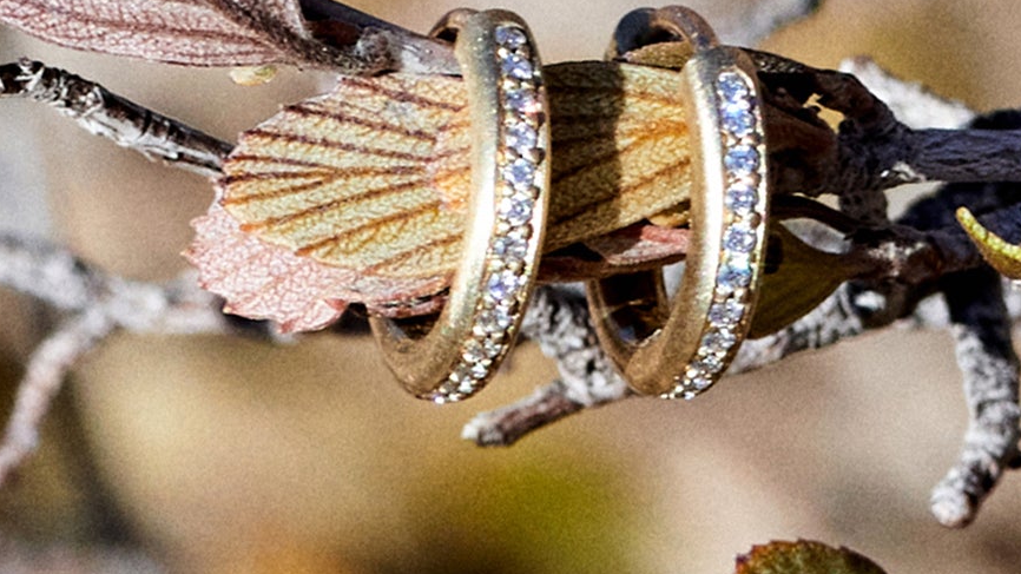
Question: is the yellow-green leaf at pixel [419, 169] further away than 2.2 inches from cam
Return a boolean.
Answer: True

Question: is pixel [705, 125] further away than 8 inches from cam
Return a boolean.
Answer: False

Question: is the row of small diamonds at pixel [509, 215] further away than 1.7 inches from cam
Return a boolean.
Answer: True

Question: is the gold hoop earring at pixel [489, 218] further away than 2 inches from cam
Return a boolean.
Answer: True

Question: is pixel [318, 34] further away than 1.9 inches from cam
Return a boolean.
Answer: True

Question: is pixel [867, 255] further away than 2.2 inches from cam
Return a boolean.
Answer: True

